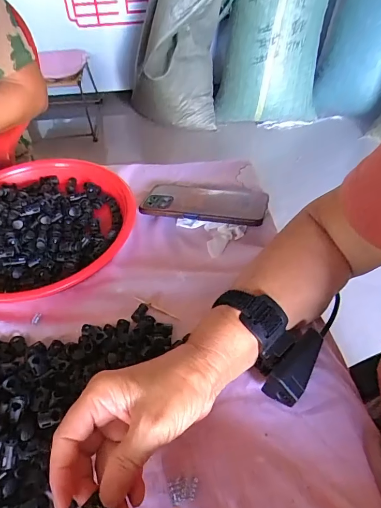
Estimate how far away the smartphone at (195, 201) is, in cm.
47.4
